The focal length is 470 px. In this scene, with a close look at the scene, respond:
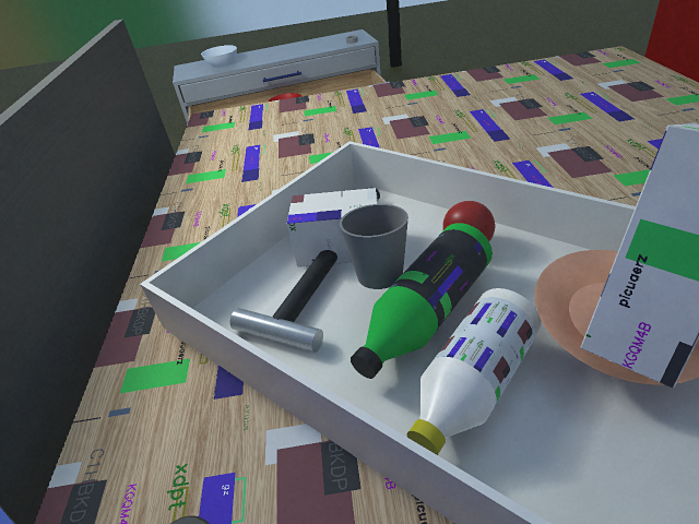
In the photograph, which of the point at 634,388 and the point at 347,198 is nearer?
the point at 634,388

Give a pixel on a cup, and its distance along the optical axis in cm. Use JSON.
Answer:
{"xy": [378, 250], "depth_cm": 50.4}

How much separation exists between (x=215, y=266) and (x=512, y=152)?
0.548m

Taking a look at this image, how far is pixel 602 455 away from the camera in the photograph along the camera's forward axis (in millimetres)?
407

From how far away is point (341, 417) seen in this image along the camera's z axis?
0.403 meters

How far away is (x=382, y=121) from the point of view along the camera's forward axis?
1.002 meters

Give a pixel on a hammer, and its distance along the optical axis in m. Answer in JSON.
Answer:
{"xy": [289, 310], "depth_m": 0.556}

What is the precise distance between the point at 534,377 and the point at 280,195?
40.6 centimetres

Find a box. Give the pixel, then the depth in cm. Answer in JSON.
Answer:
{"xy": [323, 223], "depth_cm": 60.6}

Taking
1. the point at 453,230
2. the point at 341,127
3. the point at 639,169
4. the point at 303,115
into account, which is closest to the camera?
the point at 453,230

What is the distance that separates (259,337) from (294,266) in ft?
0.426

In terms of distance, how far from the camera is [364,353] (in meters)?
0.460

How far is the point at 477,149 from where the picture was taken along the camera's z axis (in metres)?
0.861

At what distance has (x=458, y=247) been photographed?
0.540m

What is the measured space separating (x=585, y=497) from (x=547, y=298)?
18.5 cm

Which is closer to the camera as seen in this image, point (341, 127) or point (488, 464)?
point (488, 464)

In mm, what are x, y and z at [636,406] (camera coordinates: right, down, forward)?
(264, 133, 438)

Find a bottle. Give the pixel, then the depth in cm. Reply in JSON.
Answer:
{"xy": [474, 367], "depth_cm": 41.3}

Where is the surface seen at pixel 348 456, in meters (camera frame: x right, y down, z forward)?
(-0.001, 0.179, 0.436)

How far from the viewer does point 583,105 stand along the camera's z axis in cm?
95.0

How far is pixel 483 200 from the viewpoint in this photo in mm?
670
